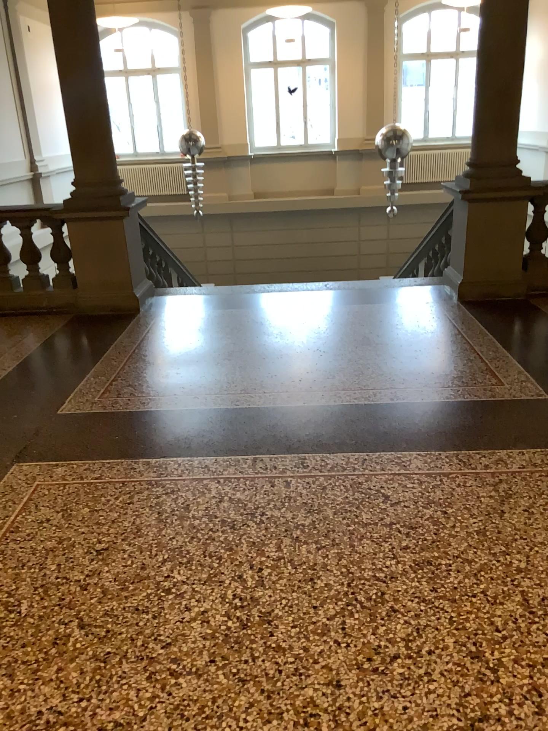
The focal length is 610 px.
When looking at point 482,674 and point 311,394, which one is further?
point 311,394

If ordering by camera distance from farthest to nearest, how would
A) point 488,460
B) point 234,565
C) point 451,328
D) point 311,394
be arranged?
point 451,328
point 311,394
point 488,460
point 234,565

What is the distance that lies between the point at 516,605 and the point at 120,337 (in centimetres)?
353

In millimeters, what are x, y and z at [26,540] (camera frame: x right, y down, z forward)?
(-966, 712, 2367)

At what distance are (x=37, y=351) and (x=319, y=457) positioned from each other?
258 cm

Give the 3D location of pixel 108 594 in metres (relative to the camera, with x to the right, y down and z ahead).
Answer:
(-0.56, 0.80, 2.06)

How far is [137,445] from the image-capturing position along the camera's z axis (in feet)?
9.94

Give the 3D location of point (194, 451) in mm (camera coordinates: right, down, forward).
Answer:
(-382, 455, 2941)

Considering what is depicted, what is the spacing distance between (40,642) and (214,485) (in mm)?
964

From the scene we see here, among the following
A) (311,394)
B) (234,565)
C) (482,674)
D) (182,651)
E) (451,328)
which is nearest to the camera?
(482,674)

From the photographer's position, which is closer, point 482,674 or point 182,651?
point 482,674

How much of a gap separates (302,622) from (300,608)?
62 mm

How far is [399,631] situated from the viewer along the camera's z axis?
1854 millimetres

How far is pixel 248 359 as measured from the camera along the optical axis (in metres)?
4.07

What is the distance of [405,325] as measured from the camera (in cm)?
454

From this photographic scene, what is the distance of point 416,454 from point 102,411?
174 cm

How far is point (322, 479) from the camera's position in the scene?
2672mm

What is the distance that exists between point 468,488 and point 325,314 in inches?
101

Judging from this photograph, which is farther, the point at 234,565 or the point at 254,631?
the point at 234,565

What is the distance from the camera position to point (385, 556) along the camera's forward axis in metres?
2.18

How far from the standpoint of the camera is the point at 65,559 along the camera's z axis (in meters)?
2.24

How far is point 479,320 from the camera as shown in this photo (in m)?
4.61

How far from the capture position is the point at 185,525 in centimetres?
241
